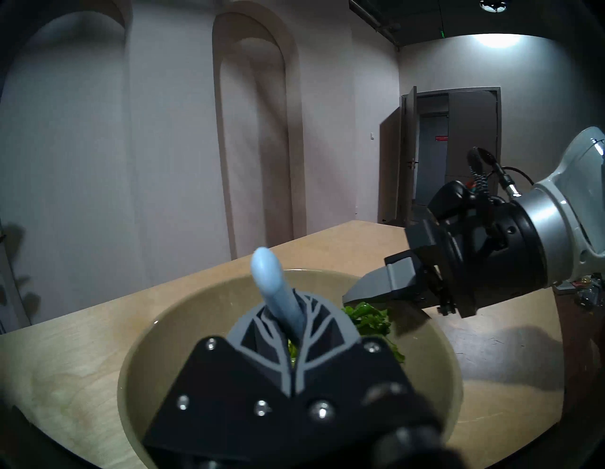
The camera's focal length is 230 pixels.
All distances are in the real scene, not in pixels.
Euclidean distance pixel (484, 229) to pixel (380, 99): 12.6 feet
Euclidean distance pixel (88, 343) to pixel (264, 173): 5.9 feet
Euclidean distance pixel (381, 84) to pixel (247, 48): 8.0 feet
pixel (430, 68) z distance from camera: 10.5 feet
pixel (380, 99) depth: 10.6 feet
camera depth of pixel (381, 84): 10.5 feet
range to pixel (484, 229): 0.5 feet
